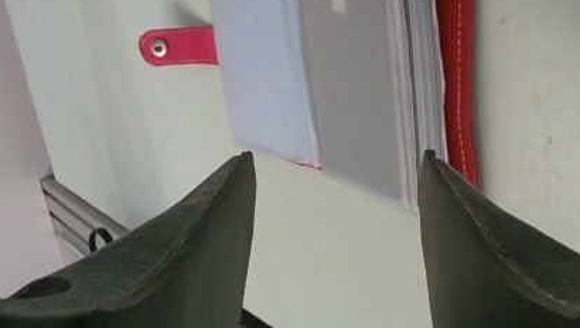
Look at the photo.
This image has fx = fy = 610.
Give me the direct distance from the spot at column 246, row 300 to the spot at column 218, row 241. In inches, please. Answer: From the spot at column 246, row 300 to the spot at column 218, row 241 it is 12.4 inches.
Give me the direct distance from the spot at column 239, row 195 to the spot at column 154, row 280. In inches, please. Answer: From the spot at column 239, row 195 to the spot at column 154, row 280 it is 2.0 inches.
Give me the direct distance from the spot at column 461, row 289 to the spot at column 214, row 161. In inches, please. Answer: From the spot at column 461, row 289 to the spot at column 214, row 161 it is 11.5 inches.
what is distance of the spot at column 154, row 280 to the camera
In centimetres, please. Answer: From the viewpoint of this photo, the spot at column 154, row 280 is 7.9 centimetres away.
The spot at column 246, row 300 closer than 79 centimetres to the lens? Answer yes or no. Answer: yes
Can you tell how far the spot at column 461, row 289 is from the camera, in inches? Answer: Seen from the camera, the spot at column 461, row 289 lies at a depth of 3.9 inches.
